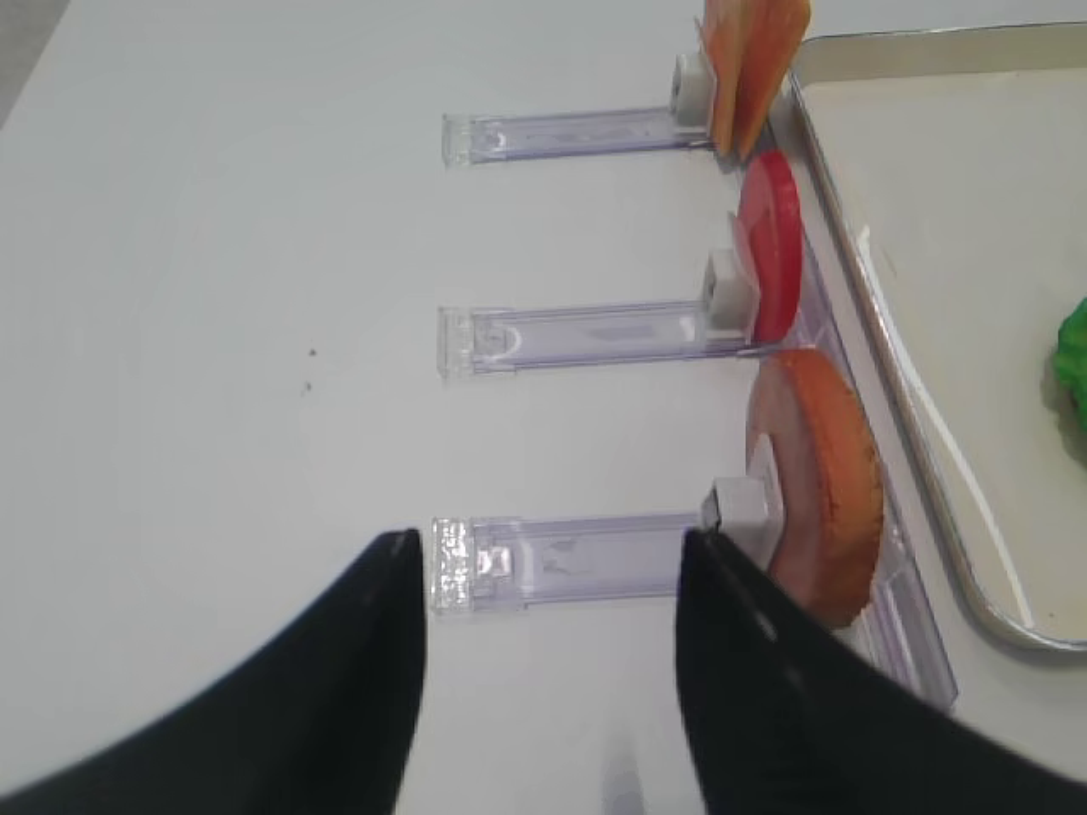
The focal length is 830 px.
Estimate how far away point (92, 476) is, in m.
0.36
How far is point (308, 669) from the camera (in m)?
0.08
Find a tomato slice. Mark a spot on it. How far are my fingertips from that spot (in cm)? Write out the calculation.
Where the fingertips would meet: pixel (552, 561), depth ≈ 12.1 cm
Tomato slice: pixel (771, 224), depth ≈ 34.1 cm
Forward = object depth - fingertip depth = 34.1 - 12.1 = 22.0 cm
Right of the fingertips ≈ 9.1 cm
Down from the fingertips ≈ -8.7 cm
Distance = √(forward² + right² + down²) = √(22.0² + 9.1² + (-8.7)²) = 25.3 cm
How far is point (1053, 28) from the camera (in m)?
0.49
